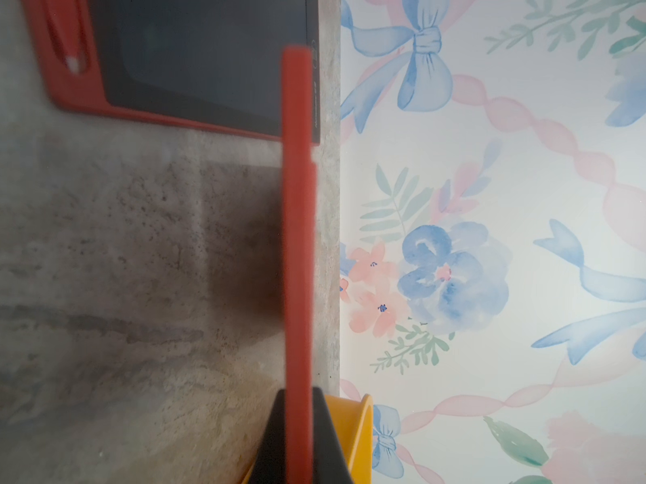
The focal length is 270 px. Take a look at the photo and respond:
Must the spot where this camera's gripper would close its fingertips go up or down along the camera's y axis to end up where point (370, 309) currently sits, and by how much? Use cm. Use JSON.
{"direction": "down", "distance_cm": 4.8}

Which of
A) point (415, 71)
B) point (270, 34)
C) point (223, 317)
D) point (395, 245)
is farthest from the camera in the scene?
point (395, 245)

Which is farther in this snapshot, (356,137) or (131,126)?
(356,137)

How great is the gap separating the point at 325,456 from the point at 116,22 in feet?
0.46

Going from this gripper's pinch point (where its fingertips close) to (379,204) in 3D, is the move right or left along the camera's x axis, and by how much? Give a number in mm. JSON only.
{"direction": "right", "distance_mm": 86}

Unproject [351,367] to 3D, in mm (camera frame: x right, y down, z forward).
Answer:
(47, 199, 461)

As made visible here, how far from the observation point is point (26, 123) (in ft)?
0.23

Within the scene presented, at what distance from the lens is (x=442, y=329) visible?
0.40 meters

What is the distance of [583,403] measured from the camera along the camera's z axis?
37.2cm

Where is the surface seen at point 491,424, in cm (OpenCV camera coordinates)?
(24.3, 25.0, 41.5)

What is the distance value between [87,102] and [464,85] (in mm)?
368

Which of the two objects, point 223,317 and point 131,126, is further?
point 223,317

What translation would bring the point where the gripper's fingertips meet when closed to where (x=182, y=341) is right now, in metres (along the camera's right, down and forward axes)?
(-0.059, -0.007, 0.030)

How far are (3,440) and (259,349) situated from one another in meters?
0.14

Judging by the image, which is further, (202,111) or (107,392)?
(202,111)

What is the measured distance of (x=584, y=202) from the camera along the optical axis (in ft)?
1.07

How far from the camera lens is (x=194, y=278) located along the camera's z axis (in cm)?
12.9

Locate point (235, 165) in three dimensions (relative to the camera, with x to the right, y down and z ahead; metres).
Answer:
(-0.053, -0.042, 0.158)

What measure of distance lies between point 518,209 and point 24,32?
41.7cm

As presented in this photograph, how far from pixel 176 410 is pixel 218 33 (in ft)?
0.58

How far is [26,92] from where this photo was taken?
6.9 cm

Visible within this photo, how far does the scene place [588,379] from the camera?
0.36m

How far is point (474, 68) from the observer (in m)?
0.33

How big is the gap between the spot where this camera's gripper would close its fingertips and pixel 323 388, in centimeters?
28.2

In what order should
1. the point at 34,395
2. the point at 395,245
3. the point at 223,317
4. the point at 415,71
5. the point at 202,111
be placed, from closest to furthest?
the point at 34,395 < the point at 202,111 < the point at 223,317 < the point at 415,71 < the point at 395,245

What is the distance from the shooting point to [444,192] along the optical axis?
362 millimetres

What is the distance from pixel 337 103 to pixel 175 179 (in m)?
0.26
